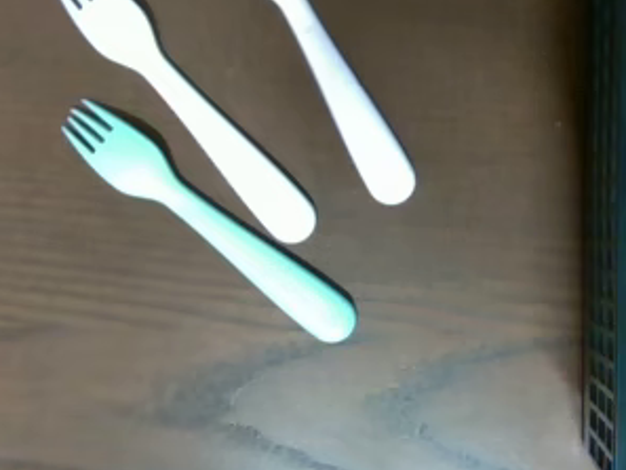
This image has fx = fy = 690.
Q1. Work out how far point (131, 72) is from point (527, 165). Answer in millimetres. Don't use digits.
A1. One hundred eighty-four millimetres

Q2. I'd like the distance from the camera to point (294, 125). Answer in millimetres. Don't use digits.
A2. Three hundred eighteen millimetres

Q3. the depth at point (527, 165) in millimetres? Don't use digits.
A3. Three hundred eight millimetres

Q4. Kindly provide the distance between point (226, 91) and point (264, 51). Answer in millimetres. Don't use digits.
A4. Twenty-five millimetres

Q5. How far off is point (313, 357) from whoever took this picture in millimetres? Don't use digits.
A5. Three hundred seventeen millimetres

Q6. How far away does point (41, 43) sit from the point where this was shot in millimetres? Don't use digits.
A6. Three hundred twenty-nine millimetres

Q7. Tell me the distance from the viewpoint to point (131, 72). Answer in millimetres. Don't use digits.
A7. Three hundred twenty-five millimetres

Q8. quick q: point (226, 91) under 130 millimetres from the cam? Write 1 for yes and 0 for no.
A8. 0

